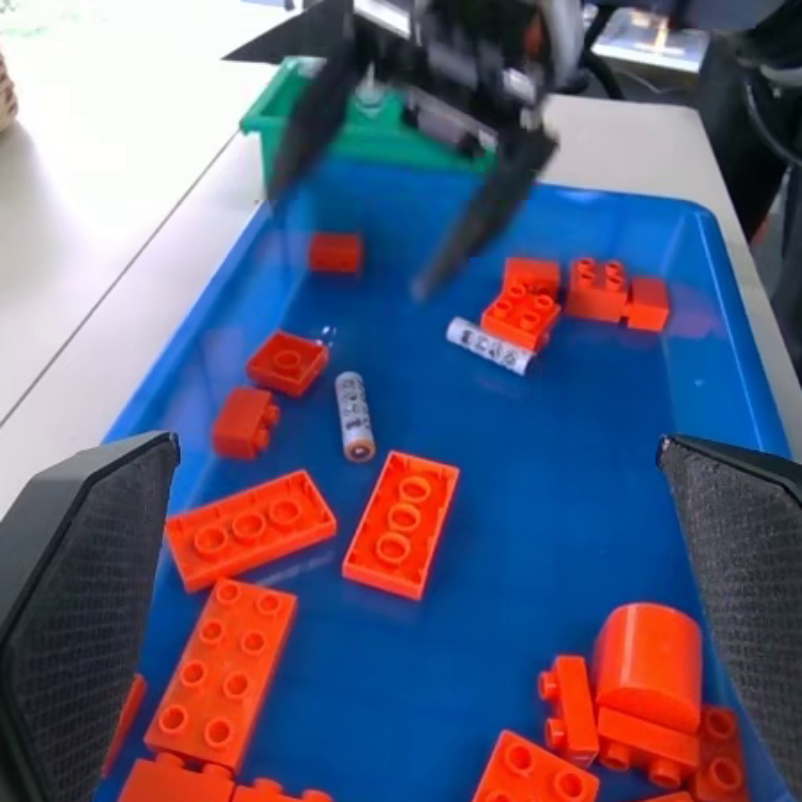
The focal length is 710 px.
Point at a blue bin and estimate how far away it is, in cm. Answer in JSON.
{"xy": [393, 695], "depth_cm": 22.8}
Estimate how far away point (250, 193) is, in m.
0.48
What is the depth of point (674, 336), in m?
0.34
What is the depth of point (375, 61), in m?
0.25
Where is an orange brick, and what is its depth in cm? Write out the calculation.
Position in the image: (218, 686)
Endpoints: (189, 758), (252, 587)
Size in pixels = √((252 − 189)² + (758 − 587)²) = 182 px
Actual size ≈ 5.7 cm
Distance from the camera = focal length × actual size ÷ size in pixels = 710 × 5.7 ÷ 182 = 22.2 cm
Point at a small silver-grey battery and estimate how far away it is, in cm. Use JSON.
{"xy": [349, 383], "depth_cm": 31.6}
